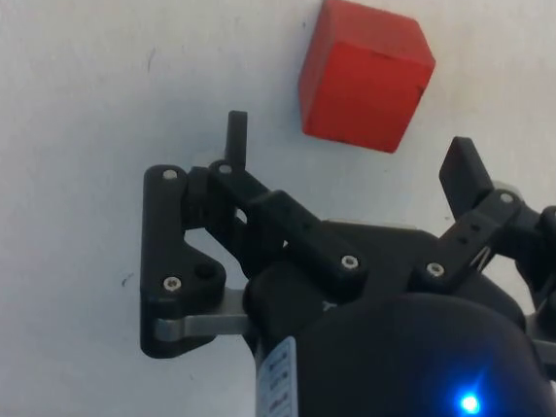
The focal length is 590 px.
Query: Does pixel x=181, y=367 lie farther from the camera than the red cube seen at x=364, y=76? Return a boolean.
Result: True
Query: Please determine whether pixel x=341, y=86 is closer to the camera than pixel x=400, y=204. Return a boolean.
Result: True
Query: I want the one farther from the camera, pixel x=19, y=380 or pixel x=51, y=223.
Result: Pixel x=19, y=380.
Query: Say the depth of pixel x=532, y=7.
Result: About 29.8 centimetres.
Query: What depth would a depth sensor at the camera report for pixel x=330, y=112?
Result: About 27.2 centimetres.
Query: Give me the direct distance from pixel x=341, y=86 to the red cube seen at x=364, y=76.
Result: About 1.1 centimetres.
